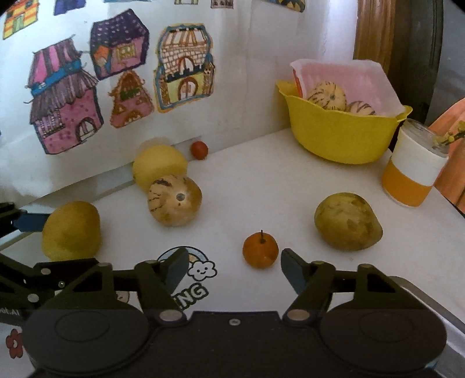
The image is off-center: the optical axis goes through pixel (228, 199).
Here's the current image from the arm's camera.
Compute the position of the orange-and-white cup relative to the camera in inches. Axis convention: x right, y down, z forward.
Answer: [9.0, -1.4, 8.1]
